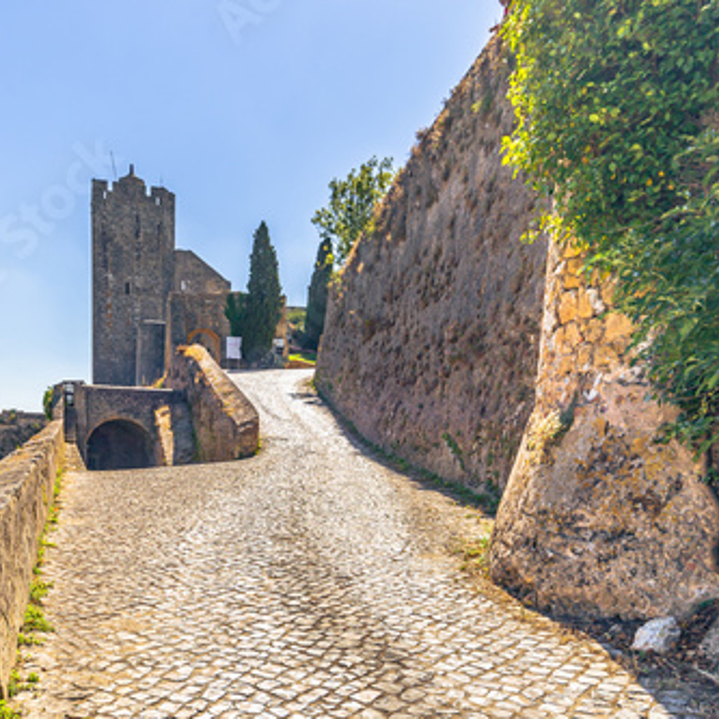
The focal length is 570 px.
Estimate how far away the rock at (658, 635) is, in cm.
379.9
